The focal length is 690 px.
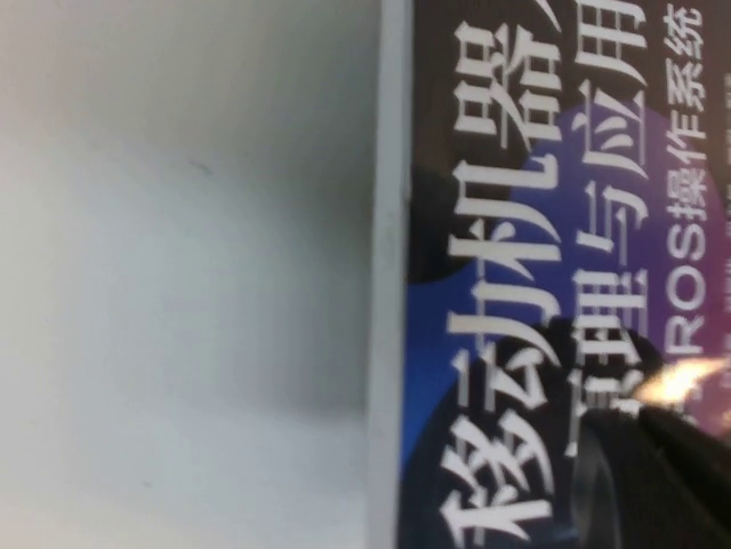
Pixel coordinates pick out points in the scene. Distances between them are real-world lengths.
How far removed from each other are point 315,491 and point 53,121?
0.434ft

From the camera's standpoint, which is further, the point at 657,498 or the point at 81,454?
the point at 81,454

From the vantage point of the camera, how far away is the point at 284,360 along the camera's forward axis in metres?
0.214

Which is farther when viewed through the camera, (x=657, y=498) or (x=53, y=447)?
(x=53, y=447)

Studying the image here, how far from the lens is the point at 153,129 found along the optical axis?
0.204 metres

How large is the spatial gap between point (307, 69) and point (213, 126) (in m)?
0.040

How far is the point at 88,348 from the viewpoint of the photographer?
0.189m

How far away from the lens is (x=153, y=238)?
0.657 feet

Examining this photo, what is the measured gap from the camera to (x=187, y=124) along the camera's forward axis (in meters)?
0.208

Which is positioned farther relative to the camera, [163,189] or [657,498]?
[163,189]

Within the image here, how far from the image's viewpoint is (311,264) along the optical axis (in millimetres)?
222

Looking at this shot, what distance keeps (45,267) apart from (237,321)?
2.15 inches

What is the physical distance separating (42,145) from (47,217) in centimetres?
2.0

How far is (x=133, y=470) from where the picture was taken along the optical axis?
0.191 metres

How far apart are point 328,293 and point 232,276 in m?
0.032

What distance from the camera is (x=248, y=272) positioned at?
0.696ft

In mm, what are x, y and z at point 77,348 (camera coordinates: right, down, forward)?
(-77, 17, 188)

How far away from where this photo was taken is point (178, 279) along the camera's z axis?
20.2 centimetres

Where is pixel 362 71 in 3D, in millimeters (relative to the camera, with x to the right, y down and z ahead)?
(1, -73, 239)

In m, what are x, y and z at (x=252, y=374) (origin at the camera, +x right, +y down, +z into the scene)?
(-0.033, 0.028, 0.209)

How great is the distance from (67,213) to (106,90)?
0.038 metres
